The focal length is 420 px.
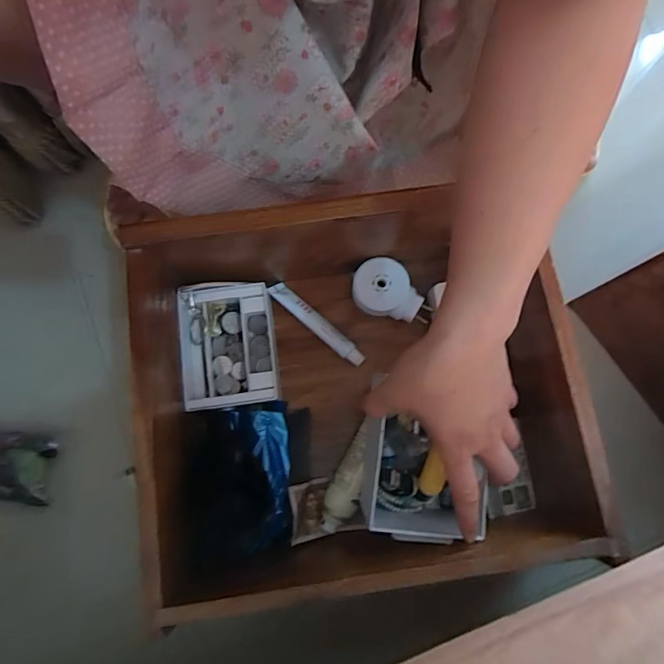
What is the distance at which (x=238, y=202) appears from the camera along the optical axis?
0.43m

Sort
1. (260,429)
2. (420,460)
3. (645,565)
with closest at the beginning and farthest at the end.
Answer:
(645,565)
(420,460)
(260,429)

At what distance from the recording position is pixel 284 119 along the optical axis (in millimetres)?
355

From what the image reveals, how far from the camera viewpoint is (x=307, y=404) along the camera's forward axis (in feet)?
1.42

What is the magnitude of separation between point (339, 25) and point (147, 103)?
0.16 metres

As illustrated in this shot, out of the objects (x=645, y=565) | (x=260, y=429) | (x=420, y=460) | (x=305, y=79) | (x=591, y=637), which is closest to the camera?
(x=591, y=637)

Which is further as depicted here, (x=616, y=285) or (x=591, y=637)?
(x=616, y=285)

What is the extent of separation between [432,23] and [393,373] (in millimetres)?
265

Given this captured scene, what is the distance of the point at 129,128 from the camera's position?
10.77 inches

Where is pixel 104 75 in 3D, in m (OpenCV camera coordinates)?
(-0.127, -0.143, 0.236)

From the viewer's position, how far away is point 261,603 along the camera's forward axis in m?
0.29

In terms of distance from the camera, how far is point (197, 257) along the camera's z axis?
413mm

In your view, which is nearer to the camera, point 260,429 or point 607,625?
point 607,625

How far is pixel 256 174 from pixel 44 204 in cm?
28.3

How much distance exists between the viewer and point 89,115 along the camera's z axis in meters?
0.25

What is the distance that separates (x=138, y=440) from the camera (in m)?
0.30

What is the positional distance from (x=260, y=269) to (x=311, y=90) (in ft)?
0.59

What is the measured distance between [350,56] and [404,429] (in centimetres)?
31.2

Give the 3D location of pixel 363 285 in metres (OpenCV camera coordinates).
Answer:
(0.032, -0.047, 0.423)

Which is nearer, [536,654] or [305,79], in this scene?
[536,654]

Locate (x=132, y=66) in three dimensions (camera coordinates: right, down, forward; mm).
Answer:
(-117, -156, 248)

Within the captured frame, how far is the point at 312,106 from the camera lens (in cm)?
34.3

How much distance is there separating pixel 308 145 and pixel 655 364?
1.301 ft
